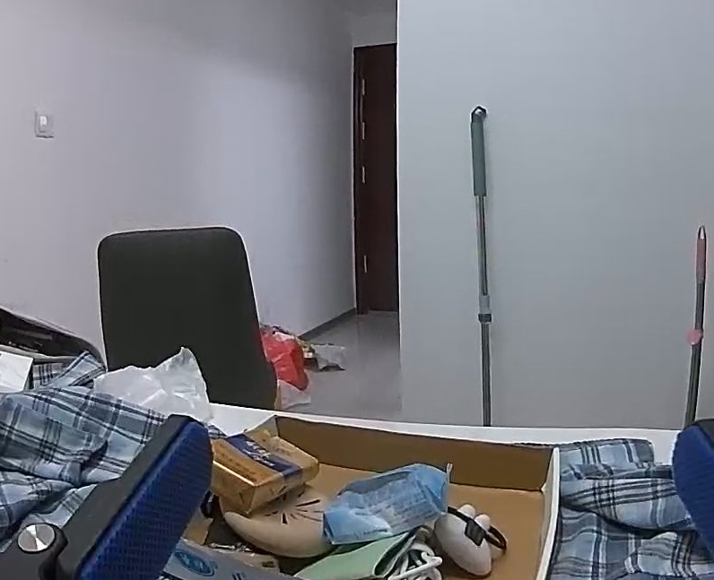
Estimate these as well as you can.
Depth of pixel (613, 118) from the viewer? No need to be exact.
The camera is separated from pixel (613, 118) by 125 cm.

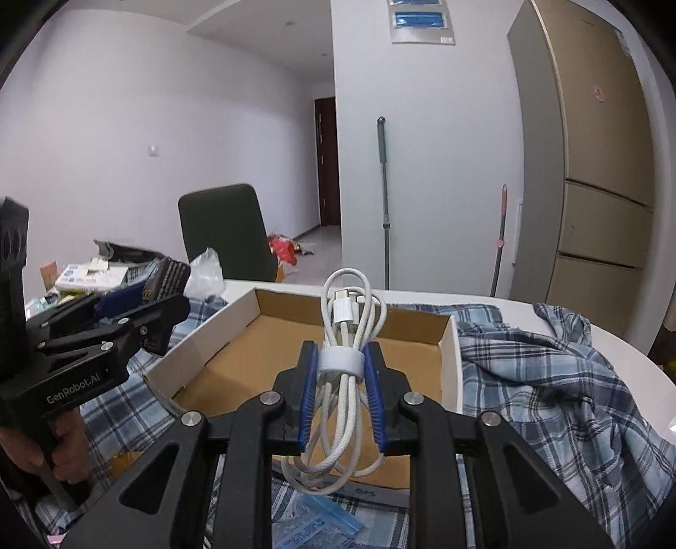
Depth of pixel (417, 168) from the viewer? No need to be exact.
The camera is separated from pixel (417, 168) by 113 cm.

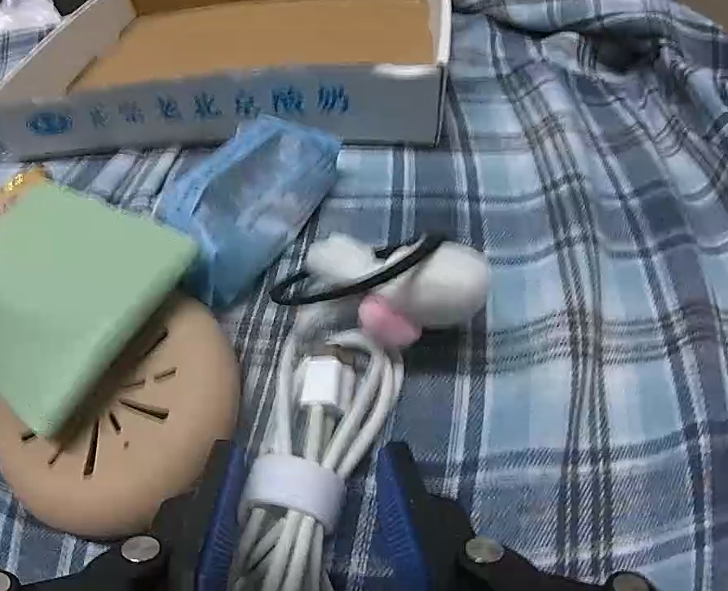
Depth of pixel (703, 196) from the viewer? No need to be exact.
The camera is separated from pixel (703, 196) by 18 cm.

